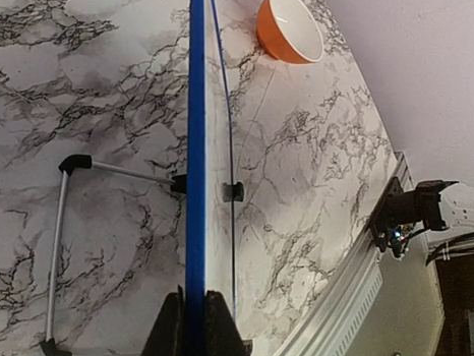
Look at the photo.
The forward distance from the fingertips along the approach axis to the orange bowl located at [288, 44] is 13.7 inches.
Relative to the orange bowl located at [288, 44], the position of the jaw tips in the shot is lower.
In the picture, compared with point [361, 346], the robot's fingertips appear higher.
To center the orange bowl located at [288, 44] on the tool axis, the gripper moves 4.6 inches right and 0.5 inches up.
